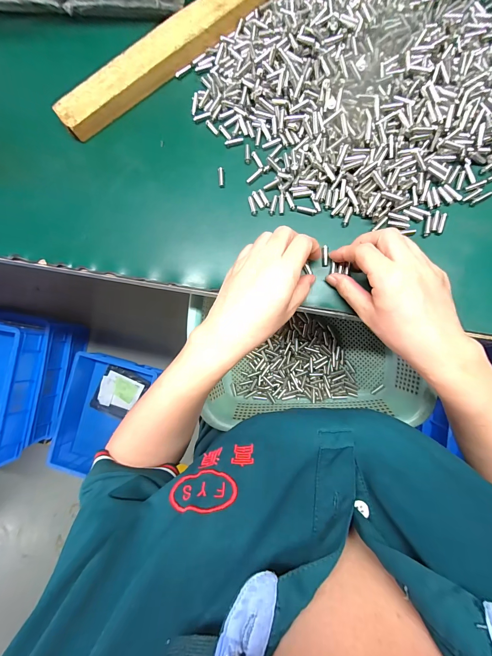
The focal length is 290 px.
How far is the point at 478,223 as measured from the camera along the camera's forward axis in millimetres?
294

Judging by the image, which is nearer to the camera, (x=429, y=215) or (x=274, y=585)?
(x=274, y=585)

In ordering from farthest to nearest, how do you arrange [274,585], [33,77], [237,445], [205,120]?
[33,77], [205,120], [237,445], [274,585]

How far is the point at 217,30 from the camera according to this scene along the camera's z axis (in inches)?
12.85

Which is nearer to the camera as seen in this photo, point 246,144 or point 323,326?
point 246,144

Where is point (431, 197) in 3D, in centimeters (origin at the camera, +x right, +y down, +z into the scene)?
(19.1, -13.4, 29.7)

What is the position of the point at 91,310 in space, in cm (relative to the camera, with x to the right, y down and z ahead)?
(-57.5, -6.6, 107.7)

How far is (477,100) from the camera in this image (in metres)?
0.28

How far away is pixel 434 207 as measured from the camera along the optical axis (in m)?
0.30

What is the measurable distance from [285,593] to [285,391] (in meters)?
0.30

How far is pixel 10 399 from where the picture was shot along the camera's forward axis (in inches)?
32.43

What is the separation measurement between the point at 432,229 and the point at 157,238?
0.951ft

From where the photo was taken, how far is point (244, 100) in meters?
0.32

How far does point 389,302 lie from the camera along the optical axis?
24.2cm

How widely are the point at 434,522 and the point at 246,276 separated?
0.686 ft

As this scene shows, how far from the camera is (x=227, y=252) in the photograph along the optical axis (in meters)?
0.32

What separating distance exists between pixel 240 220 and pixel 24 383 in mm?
901

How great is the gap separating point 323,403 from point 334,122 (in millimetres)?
343

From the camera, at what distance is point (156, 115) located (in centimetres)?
33.9

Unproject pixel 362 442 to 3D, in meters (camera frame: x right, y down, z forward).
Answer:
(0.087, 0.085, 0.215)

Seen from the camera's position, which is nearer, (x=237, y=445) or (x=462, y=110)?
(x=237, y=445)

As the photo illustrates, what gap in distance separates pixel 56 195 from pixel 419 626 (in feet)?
1.55

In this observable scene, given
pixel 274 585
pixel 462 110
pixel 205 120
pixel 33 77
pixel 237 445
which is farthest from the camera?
pixel 33 77
